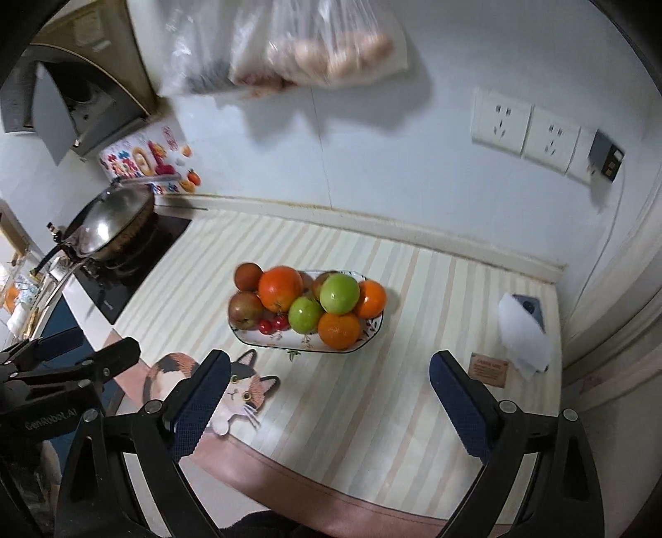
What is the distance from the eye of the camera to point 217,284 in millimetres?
523

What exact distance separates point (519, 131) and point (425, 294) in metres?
0.329

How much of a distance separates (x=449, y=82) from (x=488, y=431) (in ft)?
1.294

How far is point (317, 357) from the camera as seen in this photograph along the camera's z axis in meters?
0.400

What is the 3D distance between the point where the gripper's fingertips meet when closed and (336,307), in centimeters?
22.4

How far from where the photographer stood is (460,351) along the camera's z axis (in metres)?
0.369

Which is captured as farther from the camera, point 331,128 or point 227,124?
point 227,124

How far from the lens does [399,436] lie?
1.006 ft

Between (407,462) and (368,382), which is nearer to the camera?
(407,462)

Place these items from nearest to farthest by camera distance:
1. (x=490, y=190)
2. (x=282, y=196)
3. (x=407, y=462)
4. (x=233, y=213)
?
(x=407, y=462), (x=490, y=190), (x=282, y=196), (x=233, y=213)

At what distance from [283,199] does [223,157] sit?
192mm

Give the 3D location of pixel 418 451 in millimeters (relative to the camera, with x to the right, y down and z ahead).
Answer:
(126, 242, 288)

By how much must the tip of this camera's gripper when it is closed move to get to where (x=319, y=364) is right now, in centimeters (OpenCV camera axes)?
(-1.7, 9.7, 26.3)

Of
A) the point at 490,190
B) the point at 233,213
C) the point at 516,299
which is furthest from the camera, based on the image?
the point at 233,213

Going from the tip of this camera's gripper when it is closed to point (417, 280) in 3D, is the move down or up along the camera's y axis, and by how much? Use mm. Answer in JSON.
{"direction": "up", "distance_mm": 37}

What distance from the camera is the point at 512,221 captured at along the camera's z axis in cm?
37.6

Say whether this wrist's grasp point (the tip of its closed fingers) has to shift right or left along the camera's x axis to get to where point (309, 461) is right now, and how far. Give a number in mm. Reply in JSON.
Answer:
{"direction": "left", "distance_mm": 29}

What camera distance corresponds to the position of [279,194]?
1.906 ft

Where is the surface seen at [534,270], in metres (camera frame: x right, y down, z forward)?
(0.432, -0.023, 0.411)

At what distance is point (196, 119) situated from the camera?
0.457 metres

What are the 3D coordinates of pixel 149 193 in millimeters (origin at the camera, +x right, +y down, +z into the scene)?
(-510, -247, 564)

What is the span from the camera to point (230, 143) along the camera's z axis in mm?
496

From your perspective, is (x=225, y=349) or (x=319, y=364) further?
(x=225, y=349)

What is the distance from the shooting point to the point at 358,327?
0.371 meters

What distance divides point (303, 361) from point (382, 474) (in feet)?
0.717

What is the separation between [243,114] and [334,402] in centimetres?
55.5

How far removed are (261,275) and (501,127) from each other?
467 millimetres
